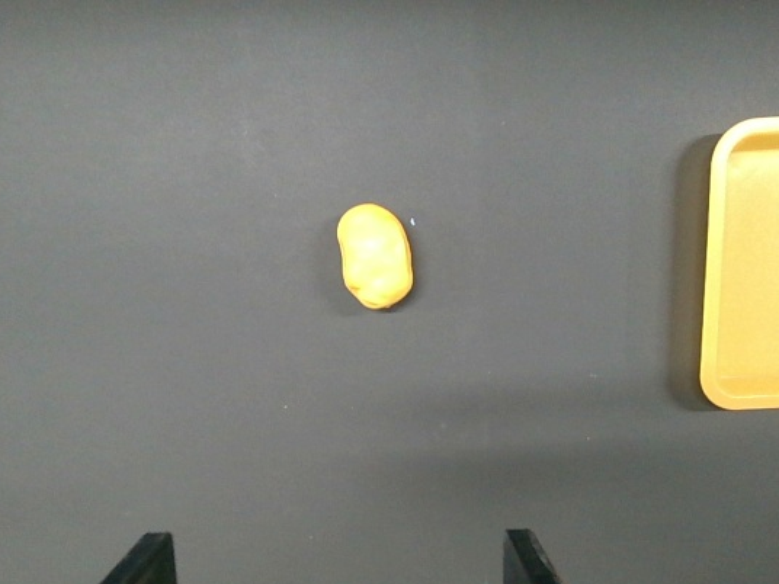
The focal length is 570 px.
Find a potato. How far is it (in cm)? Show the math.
Location: (375, 257)
Opposite edges: (368, 204), (383, 309)
Size in pixels = √((383 - 368)² + (309 - 204)²) = 106 px
Real size ≈ 9.5 cm
Distance from the camera = focal length × real size / size in pixels = 570 × 9.5 / 106 = 51.1 cm
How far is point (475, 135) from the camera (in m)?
0.52
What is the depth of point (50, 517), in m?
0.59
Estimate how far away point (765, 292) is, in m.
0.54
